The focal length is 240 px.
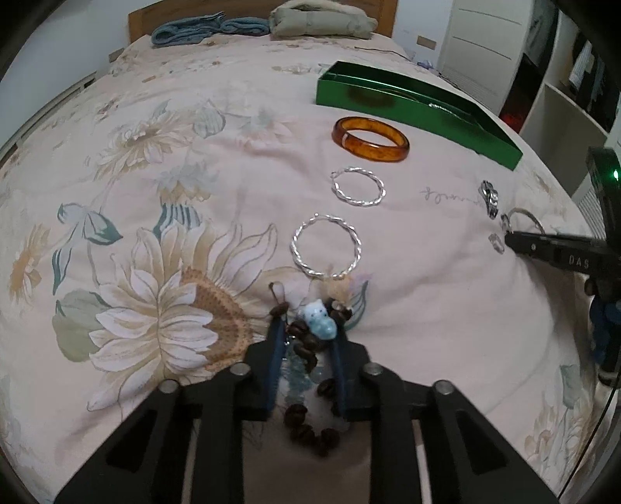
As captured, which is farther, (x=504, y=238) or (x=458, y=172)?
(x=458, y=172)

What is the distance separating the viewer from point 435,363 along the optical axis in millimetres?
98

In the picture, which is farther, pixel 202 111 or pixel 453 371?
pixel 202 111

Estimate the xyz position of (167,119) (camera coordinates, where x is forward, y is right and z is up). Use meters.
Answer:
(0.211, -0.167, 0.168)

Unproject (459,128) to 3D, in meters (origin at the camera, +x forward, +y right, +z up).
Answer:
(0.222, 0.193, 0.169)

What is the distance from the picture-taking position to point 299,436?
0.253 ft

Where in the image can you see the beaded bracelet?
(311, 388)

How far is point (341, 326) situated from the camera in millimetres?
104

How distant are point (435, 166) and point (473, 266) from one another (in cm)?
11.4

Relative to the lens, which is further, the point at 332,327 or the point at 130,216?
the point at 130,216

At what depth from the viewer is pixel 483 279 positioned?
12.7 cm

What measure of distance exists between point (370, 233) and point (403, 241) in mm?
22

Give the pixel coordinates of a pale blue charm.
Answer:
[320, 320]

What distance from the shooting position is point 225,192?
0.480ft

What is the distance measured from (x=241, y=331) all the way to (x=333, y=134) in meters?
0.18

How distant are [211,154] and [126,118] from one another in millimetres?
244

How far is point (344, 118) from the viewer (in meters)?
0.21

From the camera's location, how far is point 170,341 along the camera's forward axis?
9.2 centimetres

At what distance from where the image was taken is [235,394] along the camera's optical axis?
6.5cm
